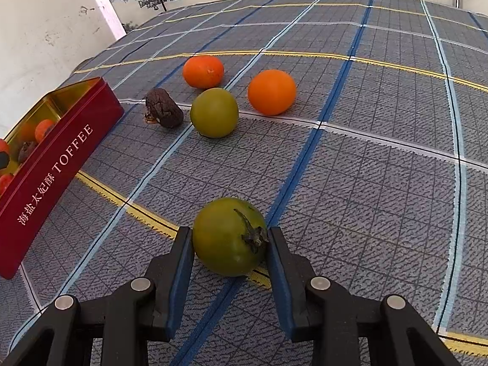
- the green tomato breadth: 0.03 m
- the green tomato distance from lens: 0.10 m
